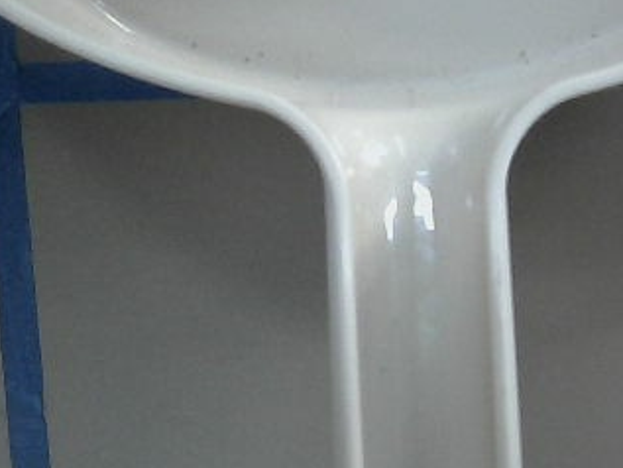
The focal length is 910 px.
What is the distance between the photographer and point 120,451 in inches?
9.41

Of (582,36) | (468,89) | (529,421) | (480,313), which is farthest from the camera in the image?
(529,421)

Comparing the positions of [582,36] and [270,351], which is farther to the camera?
[270,351]

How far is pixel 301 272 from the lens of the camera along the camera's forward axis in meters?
0.233

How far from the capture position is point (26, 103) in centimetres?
23.4

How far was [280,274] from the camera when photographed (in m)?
0.233

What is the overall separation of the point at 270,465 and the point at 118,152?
8.9cm

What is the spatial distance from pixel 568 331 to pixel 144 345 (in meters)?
0.109

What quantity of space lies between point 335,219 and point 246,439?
9.9cm

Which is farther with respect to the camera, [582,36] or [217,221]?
[217,221]

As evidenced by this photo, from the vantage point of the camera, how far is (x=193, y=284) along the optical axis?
0.235m

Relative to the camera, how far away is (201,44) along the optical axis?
0.217 meters

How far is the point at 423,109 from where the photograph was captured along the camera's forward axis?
0.168m

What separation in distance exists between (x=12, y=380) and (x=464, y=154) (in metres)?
0.140

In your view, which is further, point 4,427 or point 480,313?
point 4,427

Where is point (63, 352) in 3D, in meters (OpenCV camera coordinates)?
(-0.064, 0.031, 0.238)

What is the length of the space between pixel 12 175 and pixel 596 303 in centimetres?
15.1

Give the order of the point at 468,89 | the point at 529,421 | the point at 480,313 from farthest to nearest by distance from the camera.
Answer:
1. the point at 529,421
2. the point at 468,89
3. the point at 480,313

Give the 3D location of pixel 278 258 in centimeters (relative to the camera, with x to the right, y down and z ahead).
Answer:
(-0.8, 0.6, 23.3)

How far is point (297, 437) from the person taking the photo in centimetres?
23.6

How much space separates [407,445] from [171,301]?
0.101 m

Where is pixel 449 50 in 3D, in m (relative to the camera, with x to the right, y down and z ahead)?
(0.031, -0.042, 0.209)

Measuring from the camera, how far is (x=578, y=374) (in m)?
0.231
